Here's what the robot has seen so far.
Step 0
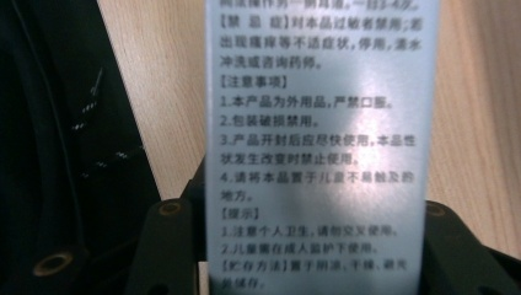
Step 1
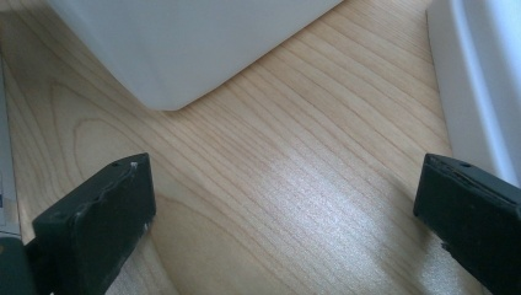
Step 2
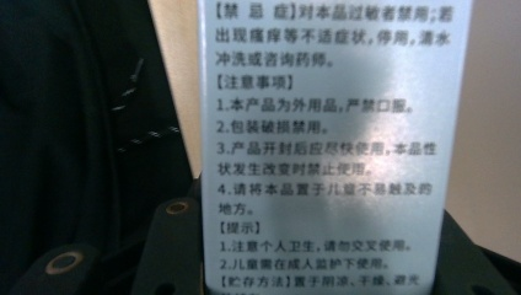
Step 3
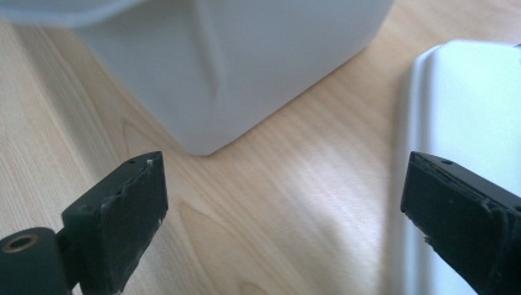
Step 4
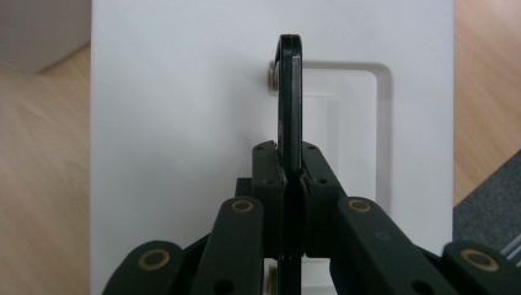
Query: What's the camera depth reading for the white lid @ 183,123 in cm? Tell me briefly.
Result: Around 14.5 cm.
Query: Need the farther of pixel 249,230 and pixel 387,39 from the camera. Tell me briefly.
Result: I'd go with pixel 387,39.
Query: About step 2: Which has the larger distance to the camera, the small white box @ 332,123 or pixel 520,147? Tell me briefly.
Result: Pixel 520,147, by depth.
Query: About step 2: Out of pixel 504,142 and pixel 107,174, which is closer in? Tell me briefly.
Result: Pixel 504,142 is nearer the lens.
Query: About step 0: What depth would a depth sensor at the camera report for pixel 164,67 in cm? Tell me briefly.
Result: Depth: 12.8 cm.
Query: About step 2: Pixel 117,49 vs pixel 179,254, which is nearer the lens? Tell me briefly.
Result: The closer one is pixel 179,254.
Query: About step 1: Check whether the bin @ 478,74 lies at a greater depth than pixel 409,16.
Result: no
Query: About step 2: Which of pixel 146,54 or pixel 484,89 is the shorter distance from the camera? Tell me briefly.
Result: That's pixel 484,89.
